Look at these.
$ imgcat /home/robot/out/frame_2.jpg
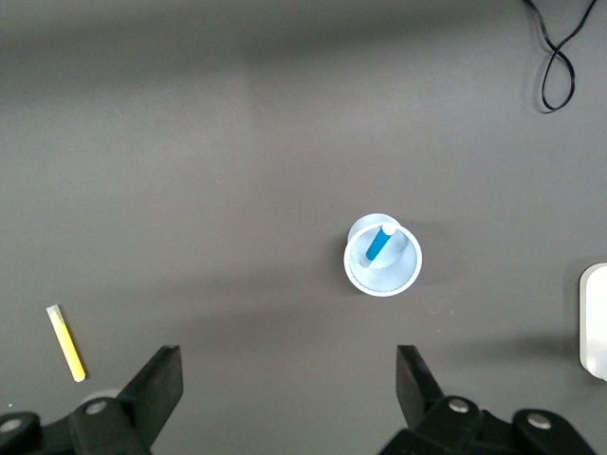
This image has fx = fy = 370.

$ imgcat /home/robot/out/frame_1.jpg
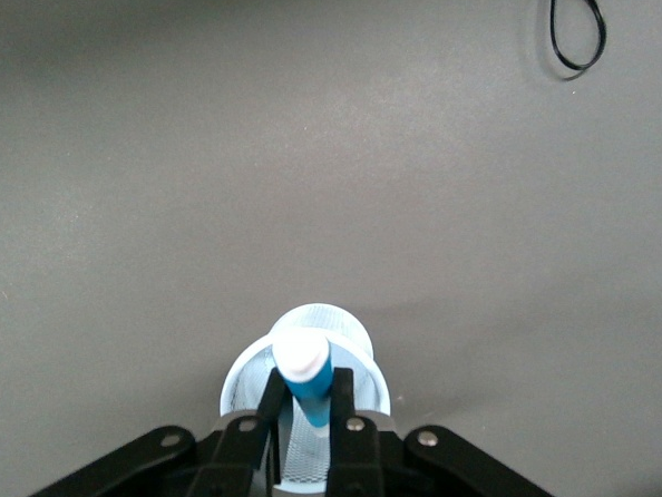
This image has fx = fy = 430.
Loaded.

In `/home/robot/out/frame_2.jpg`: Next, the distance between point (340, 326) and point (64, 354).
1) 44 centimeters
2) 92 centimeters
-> 1
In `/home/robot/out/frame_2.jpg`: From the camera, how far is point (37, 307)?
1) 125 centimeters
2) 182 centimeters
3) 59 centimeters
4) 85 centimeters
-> 3
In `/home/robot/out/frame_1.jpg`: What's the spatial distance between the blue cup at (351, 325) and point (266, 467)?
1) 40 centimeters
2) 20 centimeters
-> 2
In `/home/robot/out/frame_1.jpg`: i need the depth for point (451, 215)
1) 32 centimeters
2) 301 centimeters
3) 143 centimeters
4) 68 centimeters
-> 1
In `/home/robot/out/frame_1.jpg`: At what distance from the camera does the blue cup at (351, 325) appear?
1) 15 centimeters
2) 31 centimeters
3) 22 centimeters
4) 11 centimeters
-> 2
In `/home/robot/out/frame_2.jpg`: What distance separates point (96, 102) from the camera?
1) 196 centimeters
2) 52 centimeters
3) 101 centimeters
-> 2
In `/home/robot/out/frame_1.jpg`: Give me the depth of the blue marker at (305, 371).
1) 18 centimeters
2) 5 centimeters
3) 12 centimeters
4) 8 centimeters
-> 3
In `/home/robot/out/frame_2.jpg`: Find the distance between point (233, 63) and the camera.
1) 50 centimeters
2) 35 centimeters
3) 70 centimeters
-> 1
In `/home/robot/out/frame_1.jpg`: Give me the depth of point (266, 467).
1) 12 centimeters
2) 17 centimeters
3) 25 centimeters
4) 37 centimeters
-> 1
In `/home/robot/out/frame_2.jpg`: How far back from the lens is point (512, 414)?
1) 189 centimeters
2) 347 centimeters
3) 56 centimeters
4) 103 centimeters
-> 3
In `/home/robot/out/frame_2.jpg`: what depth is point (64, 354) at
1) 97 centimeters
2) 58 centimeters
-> 2
